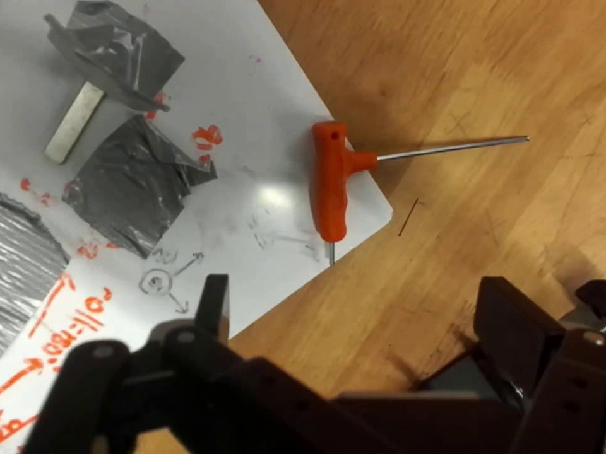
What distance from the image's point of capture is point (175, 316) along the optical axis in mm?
240

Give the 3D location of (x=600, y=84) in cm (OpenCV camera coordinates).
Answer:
(15.8, -7.6, 26.0)

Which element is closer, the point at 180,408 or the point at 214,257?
the point at 180,408

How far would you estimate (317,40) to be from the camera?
0.718 feet

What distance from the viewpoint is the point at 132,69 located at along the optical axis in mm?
197

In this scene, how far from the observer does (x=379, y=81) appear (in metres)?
0.232

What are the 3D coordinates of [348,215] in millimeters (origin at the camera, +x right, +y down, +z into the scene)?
(23, -6, 243)

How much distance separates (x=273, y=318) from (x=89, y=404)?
0.583 feet

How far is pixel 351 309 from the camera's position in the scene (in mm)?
272

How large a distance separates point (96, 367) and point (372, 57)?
18.9 centimetres

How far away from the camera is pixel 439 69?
237 mm

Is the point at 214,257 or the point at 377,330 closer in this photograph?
the point at 214,257

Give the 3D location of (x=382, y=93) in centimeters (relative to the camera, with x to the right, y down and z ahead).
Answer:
(3.9, -6.7, 23.5)

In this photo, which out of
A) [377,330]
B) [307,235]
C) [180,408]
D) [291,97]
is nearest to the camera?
[180,408]

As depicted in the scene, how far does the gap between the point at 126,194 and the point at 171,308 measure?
0.212 ft

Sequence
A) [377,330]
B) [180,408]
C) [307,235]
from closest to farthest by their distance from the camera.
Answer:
[180,408], [307,235], [377,330]

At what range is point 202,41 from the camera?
20.1 centimetres

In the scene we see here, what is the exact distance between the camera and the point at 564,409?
87 millimetres

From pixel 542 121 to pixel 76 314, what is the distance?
26.5 centimetres

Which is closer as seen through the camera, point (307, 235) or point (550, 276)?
point (307, 235)

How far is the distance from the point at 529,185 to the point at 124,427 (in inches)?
9.67

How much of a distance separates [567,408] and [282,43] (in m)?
0.178

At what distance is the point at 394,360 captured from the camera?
0.957 feet
